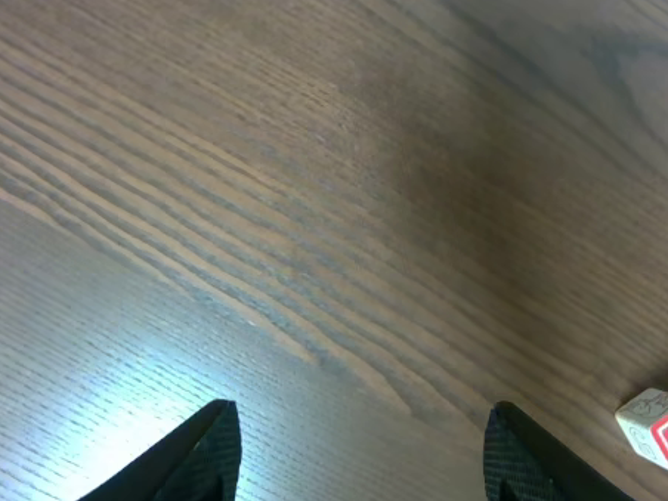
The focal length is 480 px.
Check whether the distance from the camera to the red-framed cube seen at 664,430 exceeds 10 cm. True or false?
True
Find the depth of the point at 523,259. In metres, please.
0.279 m
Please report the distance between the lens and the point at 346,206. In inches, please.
10.8 in
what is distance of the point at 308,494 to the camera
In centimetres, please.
26.3 cm
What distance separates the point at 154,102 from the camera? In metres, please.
0.271 m
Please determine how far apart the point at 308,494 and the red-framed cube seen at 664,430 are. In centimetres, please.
19.7 cm
